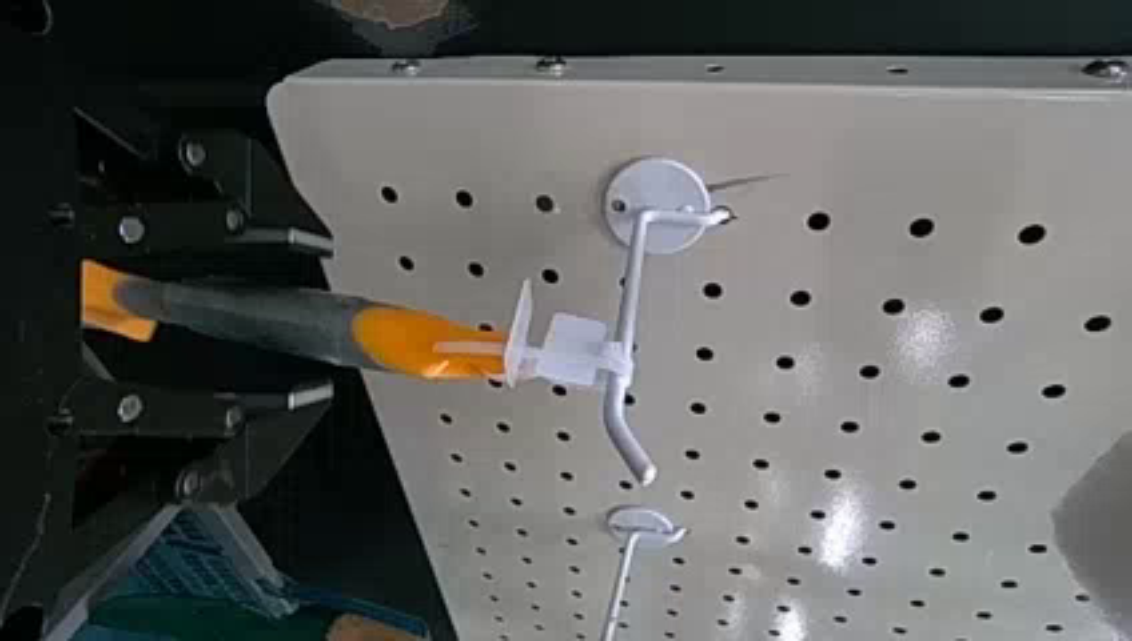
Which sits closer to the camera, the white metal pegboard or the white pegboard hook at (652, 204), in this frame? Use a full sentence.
Between the white metal pegboard and the white pegboard hook at (652, 204), the one that comes first in depth is the white pegboard hook.

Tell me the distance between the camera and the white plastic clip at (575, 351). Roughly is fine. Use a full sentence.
Looking through the camera, the white plastic clip at (575, 351) is about 0.13 m away.

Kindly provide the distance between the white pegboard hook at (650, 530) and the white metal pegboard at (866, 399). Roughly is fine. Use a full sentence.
The estimated distance from the white metal pegboard at (866, 399) to the white pegboard hook at (650, 530) is 0.13 m.

